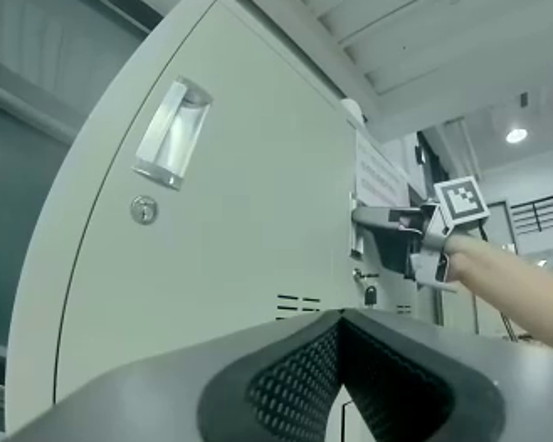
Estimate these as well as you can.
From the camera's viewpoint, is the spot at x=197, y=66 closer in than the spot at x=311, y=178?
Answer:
Yes.
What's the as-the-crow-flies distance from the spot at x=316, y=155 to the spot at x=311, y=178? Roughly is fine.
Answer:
0.04 m.
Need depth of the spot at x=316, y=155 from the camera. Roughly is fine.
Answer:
0.35 m.
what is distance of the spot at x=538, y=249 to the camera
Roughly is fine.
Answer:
4.00 m.
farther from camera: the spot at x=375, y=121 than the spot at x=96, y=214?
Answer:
Yes.
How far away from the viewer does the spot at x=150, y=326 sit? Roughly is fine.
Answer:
0.18 m.
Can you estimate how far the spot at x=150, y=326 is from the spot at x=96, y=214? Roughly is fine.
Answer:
0.09 m.
